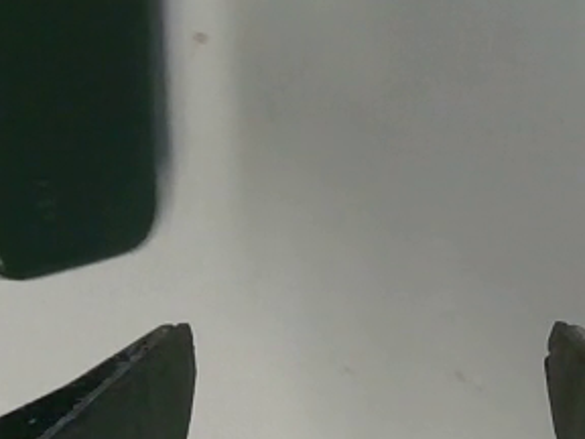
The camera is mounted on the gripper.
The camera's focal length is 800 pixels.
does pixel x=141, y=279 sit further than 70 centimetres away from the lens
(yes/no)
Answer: no
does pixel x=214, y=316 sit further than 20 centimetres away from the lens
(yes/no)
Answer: yes
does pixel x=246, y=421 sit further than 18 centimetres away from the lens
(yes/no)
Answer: yes
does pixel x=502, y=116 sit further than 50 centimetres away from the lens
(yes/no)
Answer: no
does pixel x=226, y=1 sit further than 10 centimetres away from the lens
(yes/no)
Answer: yes
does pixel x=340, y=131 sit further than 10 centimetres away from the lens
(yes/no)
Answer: yes
